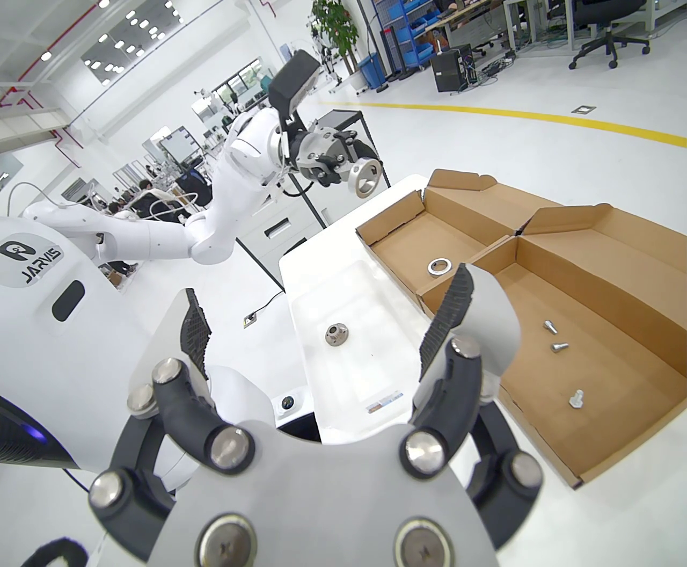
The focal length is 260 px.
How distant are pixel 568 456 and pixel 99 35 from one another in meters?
6.830

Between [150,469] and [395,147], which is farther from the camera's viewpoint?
[395,147]

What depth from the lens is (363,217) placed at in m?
0.887

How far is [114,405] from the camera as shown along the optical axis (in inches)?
13.39

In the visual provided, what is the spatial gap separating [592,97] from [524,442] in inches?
114.22

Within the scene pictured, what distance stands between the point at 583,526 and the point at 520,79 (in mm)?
3854

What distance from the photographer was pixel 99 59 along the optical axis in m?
4.063

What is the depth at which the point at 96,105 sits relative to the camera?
437.8cm

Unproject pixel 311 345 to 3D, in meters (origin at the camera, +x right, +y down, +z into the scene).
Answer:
(-0.046, 0.166, 0.619)

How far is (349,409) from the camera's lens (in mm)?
469

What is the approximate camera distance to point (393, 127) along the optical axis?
340.9 centimetres

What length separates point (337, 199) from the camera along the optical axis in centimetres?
108.6

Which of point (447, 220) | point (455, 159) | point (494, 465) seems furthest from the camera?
point (455, 159)

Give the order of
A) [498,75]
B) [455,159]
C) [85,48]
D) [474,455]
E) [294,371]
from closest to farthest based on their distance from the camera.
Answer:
[474,455], [294,371], [455,159], [498,75], [85,48]

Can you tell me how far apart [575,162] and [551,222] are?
5.504 feet

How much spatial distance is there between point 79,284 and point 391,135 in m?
3.605

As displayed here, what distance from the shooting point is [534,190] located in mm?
1544

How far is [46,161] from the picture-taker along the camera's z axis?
4376mm

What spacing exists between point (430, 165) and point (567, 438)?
2.473m

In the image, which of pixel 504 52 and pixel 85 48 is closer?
pixel 504 52

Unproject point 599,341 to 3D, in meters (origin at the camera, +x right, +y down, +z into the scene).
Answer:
(0.398, 0.095, 0.346)

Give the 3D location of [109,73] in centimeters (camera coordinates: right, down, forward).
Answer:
(-388.4, -361.1, 420.6)

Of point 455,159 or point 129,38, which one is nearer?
point 455,159
